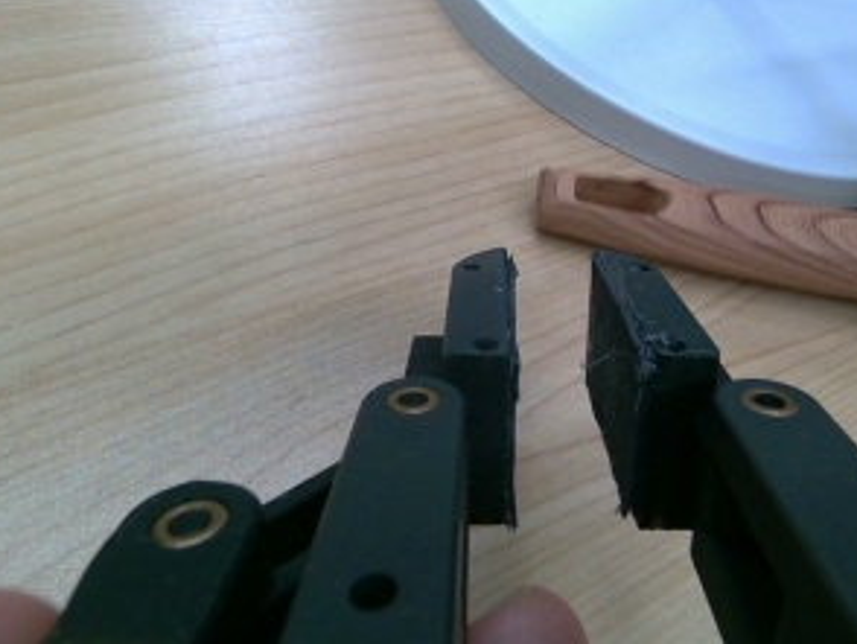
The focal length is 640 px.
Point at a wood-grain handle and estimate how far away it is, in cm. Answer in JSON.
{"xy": [814, 249], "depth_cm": 14.5}
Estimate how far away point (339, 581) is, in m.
0.05
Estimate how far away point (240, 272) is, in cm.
12.5
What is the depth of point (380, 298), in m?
0.13
